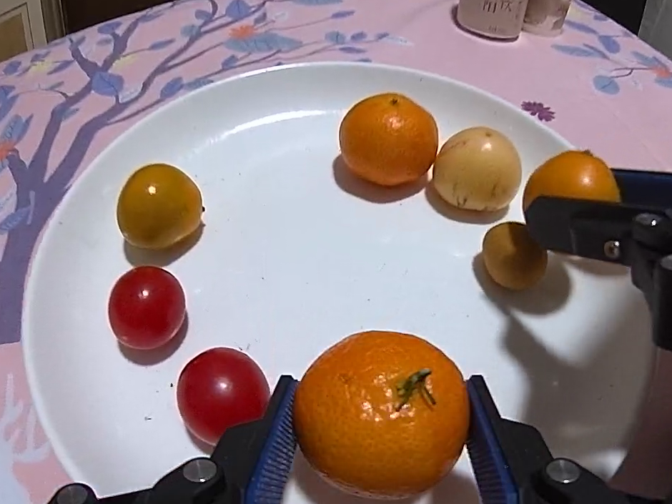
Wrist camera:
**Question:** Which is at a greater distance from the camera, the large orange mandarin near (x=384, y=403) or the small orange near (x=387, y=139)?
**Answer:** I think the small orange.

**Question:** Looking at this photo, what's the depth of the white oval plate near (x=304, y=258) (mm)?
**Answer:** About 188 millimetres.

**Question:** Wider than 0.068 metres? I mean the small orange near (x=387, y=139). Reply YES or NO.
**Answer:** NO

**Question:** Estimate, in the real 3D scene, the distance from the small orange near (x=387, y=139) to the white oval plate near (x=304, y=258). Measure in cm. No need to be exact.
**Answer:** approx 6 centimetres

